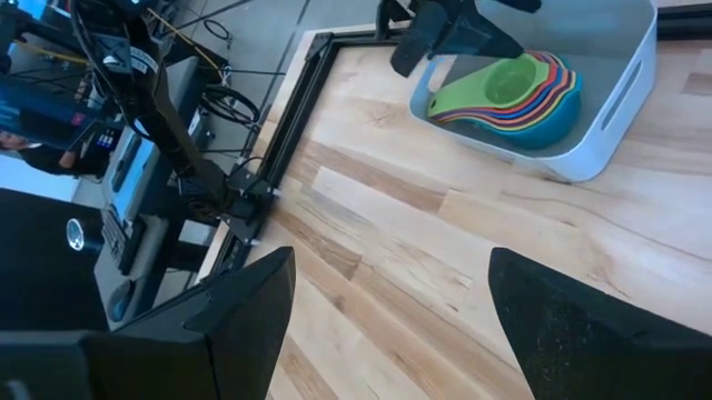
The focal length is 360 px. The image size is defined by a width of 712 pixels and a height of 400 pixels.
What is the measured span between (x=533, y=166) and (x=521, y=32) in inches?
5.80

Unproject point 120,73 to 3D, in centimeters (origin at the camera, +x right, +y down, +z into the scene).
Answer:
(-26.8, -14.5, 39.9)

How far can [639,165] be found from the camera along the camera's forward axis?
30.4 cm

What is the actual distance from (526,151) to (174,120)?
46.7cm

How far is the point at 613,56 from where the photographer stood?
334 millimetres

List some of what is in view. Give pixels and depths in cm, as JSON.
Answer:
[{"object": "basket", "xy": [617, 106], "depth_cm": 28.0}]

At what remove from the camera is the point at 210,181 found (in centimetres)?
63.8

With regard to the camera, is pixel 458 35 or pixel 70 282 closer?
pixel 458 35

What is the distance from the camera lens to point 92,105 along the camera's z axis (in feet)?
3.130

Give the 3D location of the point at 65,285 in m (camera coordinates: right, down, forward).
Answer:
(-2.583, 0.719, 3.120)

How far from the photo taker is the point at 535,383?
0.084 m

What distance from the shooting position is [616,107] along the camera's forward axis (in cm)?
27.9

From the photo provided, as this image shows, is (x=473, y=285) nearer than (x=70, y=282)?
Yes

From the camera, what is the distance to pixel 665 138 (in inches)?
11.67

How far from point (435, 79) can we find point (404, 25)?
0.178m

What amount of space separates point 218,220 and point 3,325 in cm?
308.4

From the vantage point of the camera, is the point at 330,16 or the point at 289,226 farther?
the point at 330,16

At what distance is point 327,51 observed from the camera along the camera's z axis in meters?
0.701
